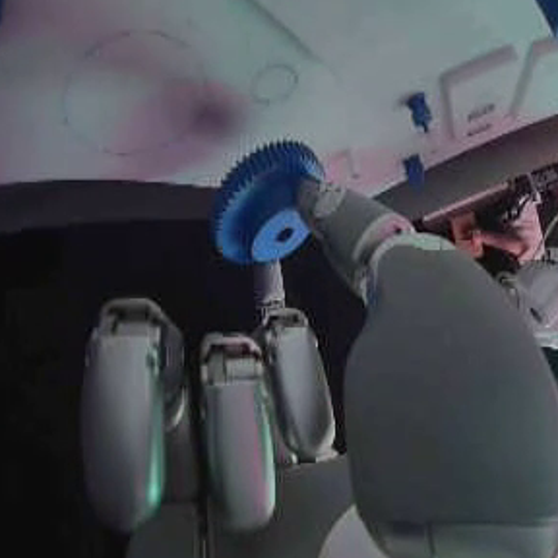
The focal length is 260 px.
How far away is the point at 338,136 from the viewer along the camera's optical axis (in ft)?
0.586

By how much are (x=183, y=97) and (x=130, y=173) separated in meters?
0.056

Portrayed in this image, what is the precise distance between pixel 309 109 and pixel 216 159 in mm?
62

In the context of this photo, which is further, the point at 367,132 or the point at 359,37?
the point at 367,132

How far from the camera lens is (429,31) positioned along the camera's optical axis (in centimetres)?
9.0

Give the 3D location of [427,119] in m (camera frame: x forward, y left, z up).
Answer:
(0.146, -0.095, 0.090)

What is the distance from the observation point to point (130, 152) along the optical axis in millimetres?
124

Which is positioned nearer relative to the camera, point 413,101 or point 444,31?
point 444,31

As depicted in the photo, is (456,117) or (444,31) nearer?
(444,31)

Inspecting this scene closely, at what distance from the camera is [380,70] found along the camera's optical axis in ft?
0.389

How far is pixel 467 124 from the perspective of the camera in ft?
0.574

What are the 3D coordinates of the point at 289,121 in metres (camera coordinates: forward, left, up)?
(0.148, -0.004, 0.076)

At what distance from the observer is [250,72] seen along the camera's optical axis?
105 mm

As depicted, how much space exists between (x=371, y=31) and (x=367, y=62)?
2.1 centimetres

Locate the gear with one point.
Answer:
(268, 204)

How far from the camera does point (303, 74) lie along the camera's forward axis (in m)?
0.113

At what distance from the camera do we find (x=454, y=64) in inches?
4.60

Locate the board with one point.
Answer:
[134,0]

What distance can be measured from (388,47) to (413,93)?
0.186 ft
